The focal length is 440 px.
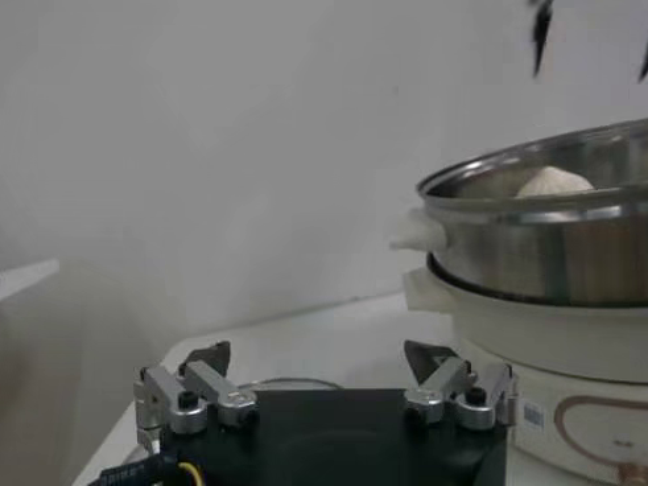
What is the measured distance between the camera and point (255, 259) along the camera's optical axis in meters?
0.74

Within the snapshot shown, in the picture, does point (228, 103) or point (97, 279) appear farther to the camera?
point (97, 279)

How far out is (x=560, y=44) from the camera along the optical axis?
668mm

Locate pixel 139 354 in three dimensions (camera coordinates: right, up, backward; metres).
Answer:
(-0.342, -0.206, -0.776)

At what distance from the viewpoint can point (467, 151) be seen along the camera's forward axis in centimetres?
70.3

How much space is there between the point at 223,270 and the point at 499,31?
1.870ft

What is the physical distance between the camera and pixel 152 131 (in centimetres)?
68.1

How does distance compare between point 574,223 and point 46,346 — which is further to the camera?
point 46,346

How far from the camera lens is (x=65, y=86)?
2.167ft

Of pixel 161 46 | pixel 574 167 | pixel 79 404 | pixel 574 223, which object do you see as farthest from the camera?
pixel 79 404

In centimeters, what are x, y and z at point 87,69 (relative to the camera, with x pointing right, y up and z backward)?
(-37.1, 27.2, -65.6)

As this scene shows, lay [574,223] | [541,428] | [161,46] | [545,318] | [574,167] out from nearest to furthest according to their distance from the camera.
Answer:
[574,223], [545,318], [541,428], [574,167], [161,46]

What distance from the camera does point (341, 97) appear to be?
2.222ft

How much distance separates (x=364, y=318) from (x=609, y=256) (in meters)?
0.45

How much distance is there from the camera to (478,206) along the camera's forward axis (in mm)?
300

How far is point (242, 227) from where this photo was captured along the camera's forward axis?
723 mm

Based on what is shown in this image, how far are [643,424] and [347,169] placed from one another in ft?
1.68

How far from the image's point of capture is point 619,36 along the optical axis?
668mm

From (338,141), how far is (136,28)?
355 mm

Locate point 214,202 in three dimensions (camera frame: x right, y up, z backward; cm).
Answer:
(-18.3, 6.7, -71.2)

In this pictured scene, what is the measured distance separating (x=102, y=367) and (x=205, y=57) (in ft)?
1.91

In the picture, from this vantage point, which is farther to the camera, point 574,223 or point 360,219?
point 360,219

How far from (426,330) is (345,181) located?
0.27 m
